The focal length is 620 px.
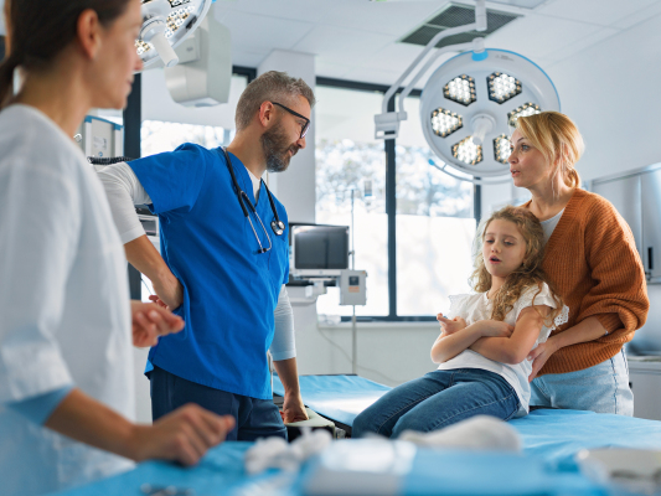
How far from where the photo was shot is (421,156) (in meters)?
5.55

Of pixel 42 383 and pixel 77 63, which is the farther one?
pixel 77 63

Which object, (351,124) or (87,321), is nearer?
(87,321)

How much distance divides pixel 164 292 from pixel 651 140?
12.2 ft

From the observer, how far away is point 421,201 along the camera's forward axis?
18.0ft

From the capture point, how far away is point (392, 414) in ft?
6.03

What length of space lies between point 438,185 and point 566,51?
1513 mm

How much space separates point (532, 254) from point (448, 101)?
0.69m

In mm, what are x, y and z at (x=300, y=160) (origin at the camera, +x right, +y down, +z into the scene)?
(-228, -671, 4773)

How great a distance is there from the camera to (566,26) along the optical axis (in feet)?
14.0

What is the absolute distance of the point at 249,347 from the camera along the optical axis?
1.72 meters

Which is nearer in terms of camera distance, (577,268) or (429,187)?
(577,268)

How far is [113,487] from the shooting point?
2.40 feet

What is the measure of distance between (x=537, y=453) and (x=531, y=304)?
22.1 inches

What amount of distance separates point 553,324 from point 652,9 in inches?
122

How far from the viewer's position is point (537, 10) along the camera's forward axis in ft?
13.1

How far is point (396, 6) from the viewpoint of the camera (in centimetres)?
398

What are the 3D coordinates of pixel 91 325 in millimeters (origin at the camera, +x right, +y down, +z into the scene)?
(-319, 103, 836)

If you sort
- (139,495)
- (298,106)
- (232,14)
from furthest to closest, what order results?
(232,14)
(298,106)
(139,495)

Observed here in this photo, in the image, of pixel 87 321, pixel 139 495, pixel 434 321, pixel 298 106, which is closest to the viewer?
pixel 139 495

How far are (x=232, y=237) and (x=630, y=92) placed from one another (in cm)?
366

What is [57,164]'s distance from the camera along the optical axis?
2.53 ft

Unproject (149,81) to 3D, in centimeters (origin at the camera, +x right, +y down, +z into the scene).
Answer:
(-135, -125, 468)
